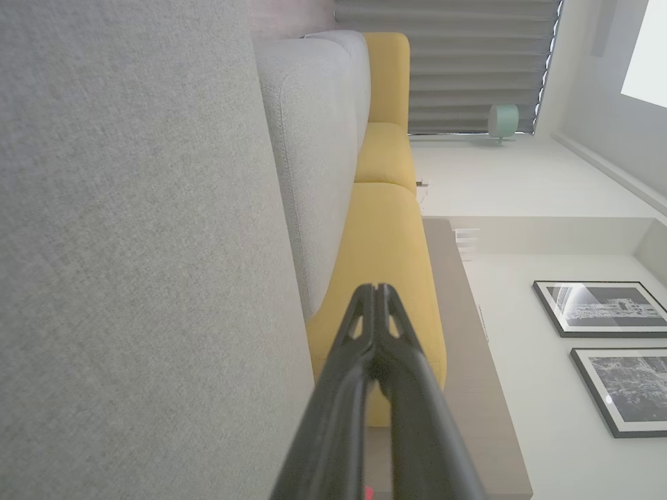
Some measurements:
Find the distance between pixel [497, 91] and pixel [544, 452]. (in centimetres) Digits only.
342
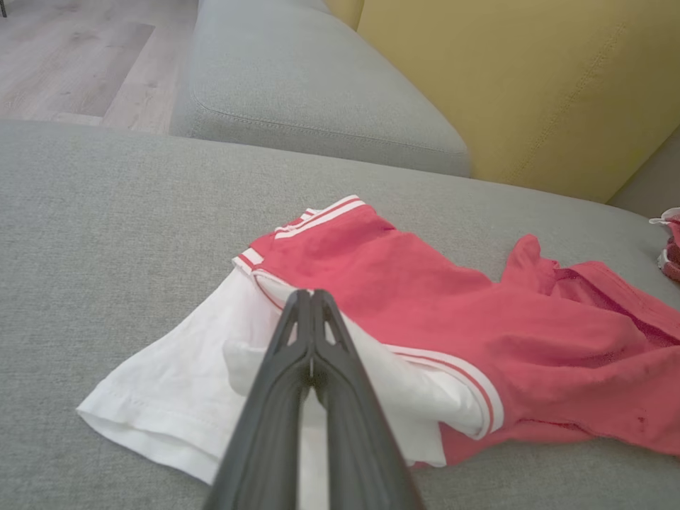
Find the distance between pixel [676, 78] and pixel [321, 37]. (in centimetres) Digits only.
76
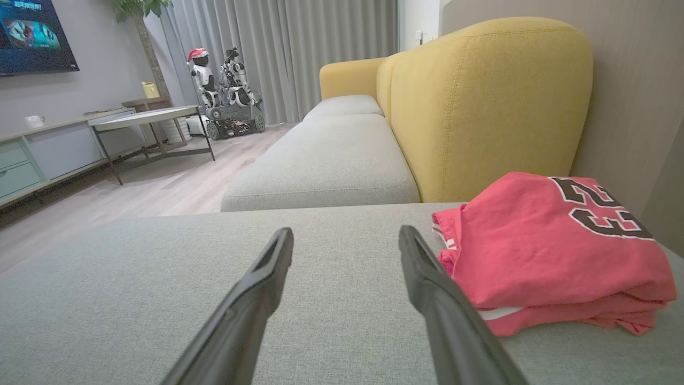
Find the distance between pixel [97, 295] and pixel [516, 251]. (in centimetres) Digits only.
51
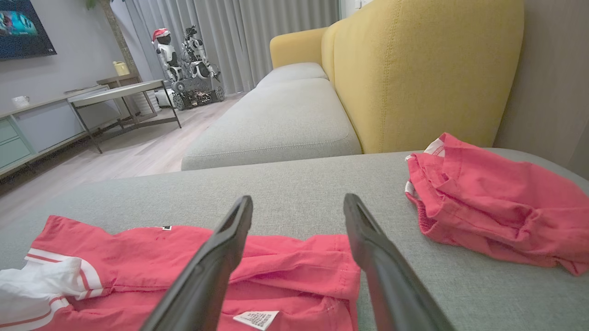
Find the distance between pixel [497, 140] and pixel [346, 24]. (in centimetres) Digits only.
75
